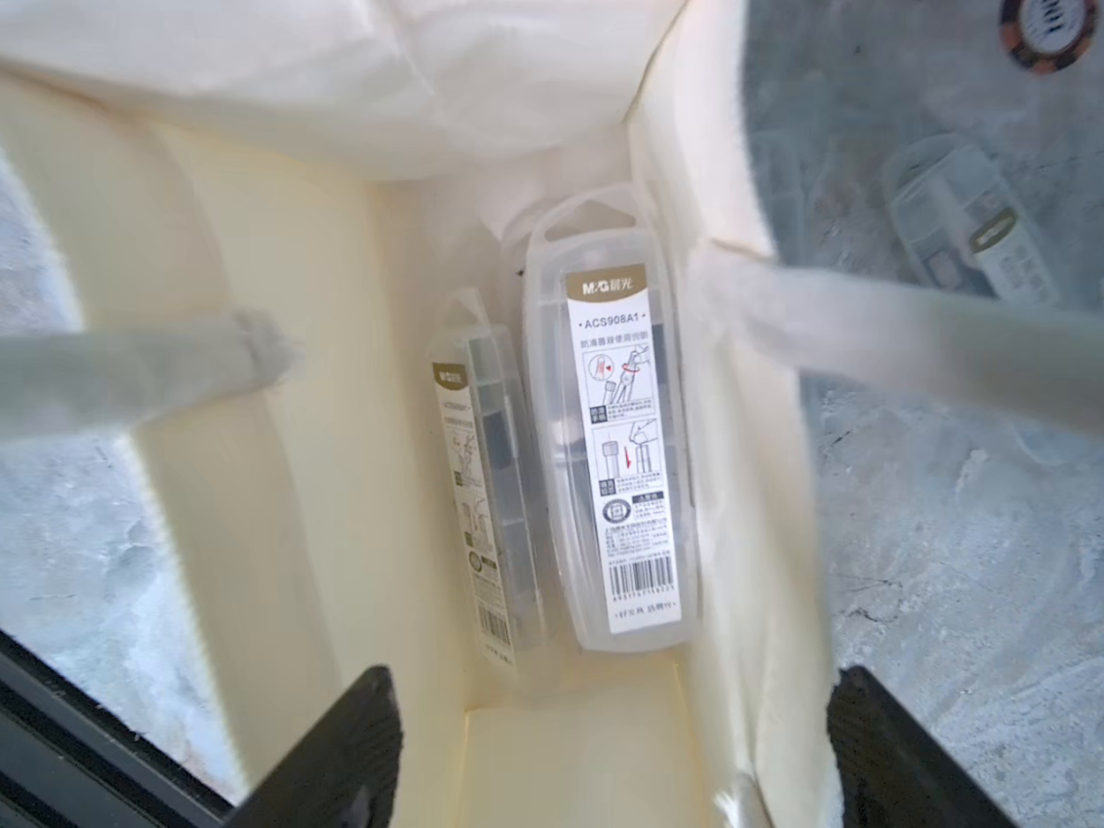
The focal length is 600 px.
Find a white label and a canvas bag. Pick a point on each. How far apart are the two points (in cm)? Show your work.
White label: pixel (615, 342), depth ≈ 17.8 cm
Canvas bag: pixel (549, 1), depth ≈ 9.9 cm
Gap across the image ≈ 5.2 cm
Depth gap = 17.8 - 9.9 = 7.9 cm
Straight-line distance = sqrt(gap across the image^2 + depth gap^2) = sqrt(5.2^2 + 7.9^2) = 9.5 cm
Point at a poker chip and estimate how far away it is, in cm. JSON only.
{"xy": [1050, 11], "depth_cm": 24.1}
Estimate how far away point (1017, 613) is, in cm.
28.2
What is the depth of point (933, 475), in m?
0.266
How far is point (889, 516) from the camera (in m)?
0.266
